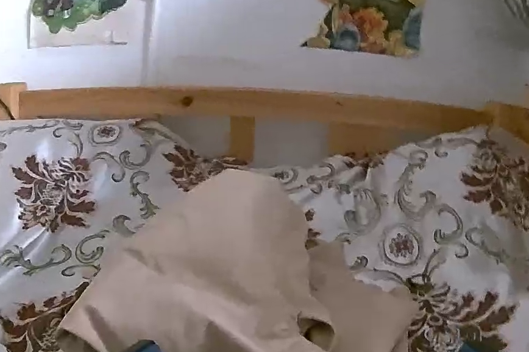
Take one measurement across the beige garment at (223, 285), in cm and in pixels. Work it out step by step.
Actual span: about 29.2 cm
Endpoints: (96, 276), (412, 300)
Apparent span = sqrt((412 - 96)^2 + (300 - 276)^2) = 317 px
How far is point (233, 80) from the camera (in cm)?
88.0
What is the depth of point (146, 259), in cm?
41.2
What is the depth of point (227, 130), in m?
0.863
